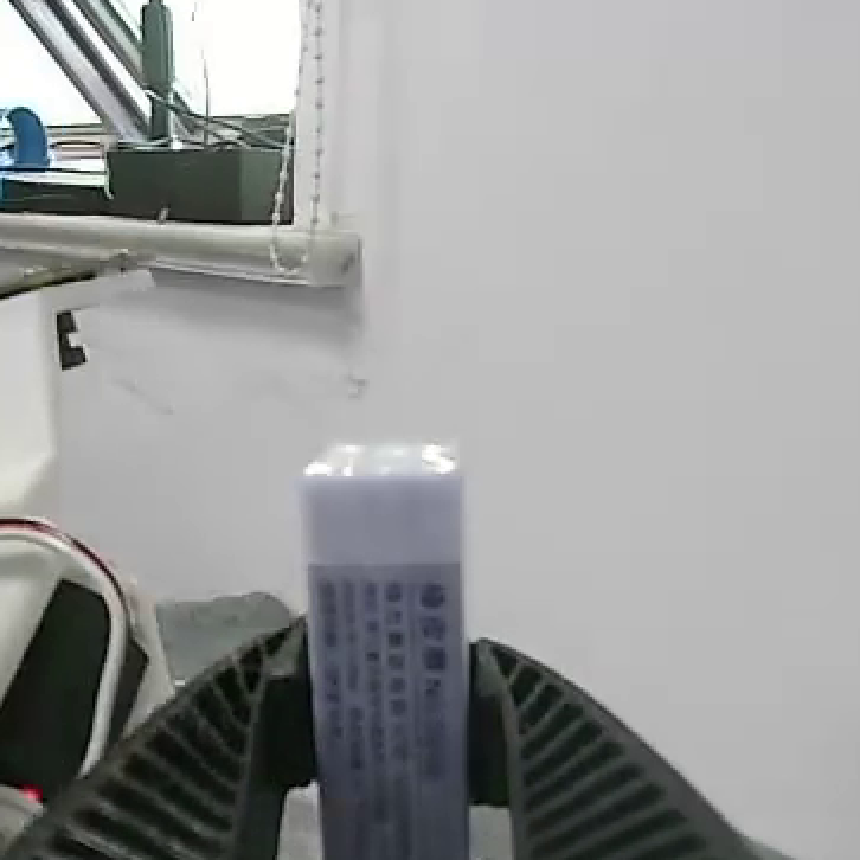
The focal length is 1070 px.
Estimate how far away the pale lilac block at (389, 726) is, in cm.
11.5
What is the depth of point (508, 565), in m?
0.60
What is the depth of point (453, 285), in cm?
60.9
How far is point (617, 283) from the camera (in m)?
0.53
